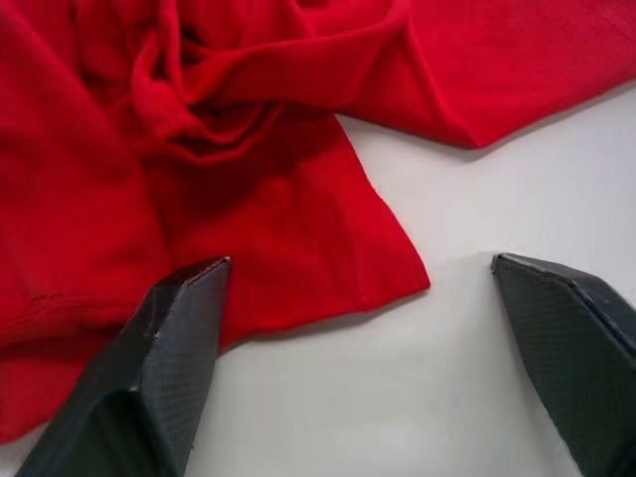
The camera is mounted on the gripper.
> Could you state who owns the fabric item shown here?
The photograph does not reveal who owns the fabric item.
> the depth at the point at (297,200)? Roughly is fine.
4 in.
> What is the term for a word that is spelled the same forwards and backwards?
Such a word is called a palindrome.
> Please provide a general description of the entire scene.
A crumpled piece of red fabric lies on a smooth white surface, filling much of the upper left of the view. Two dark gripper fingers extend into the picture from the lower left and the lower right. No other distinct objects are plainly visible.
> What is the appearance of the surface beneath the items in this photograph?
The surface is smooth, plain and white.
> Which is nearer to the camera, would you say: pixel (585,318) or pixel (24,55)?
Pixel (585,318).
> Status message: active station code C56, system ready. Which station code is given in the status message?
The station code given in the status message is C56.
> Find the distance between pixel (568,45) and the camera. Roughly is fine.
5 in.
